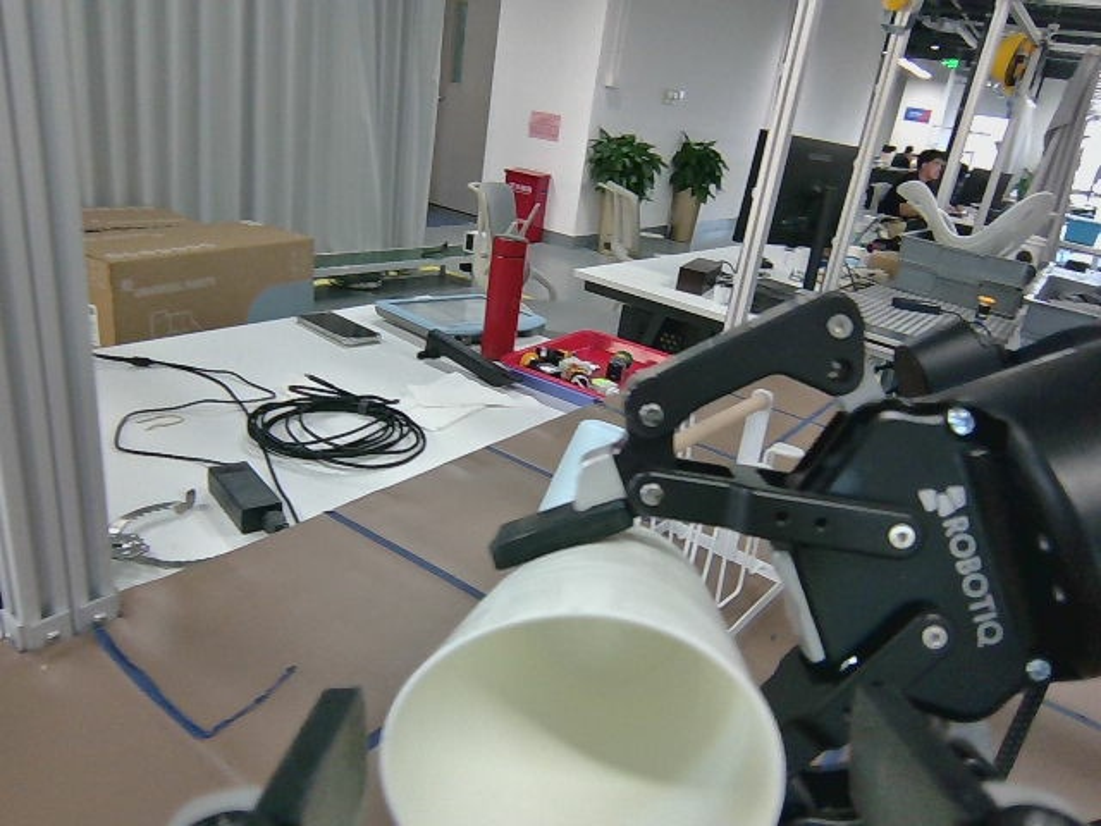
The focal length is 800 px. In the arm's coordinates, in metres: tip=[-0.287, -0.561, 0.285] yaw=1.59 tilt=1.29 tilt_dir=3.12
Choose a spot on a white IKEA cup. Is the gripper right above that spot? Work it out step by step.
White IKEA cup: at (590, 697)
Spot straight below the gripper: (616, 701)
Error right in the image ~ 0.001 m
Error up in the image ~ 0.028 m
Image right, in the arm's axes = (cos(yaw), sin(yaw)) = (cos(1.59), sin(1.59)) = (-0.019, 1.000)
Image up, in the arm's axes = (-sin(yaw), cos(yaw)) = (-1.000, -0.019)
Move = error right * image right + error up * image up = 0.001 * (-0.019, 1.000) + 0.028 * (-1.000, -0.019) = (-0.028, 0.000) m
Target = tip + move = (-0.287, -0.561) + (-0.028, 0.000) = (-0.315, -0.561) m
Distance to move = sqrt((-0.028)**2 + 0.000**2) = 0.028 m
Lined up (within 0.02 m)? 0.028 >= 0.02, so no
